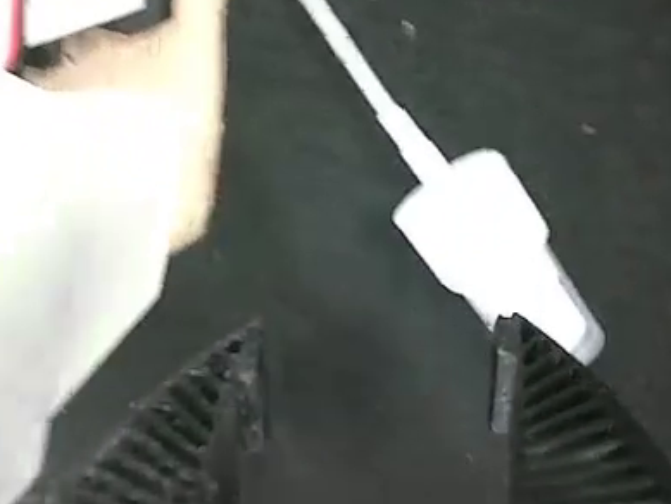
the white plug at 495,249 → the spot at pixel 164,283 length: 7.9 centimetres
deeper of the white plug at 495,249 and the spot at pixel 190,235: The spot at pixel 190,235
depth at the spot at pixel 447,390: 18.1 centimetres
the spot at pixel 121,458 z-depth: 9.9 centimetres
the spot at pixel 533,245 camera distance: 14.8 centimetres
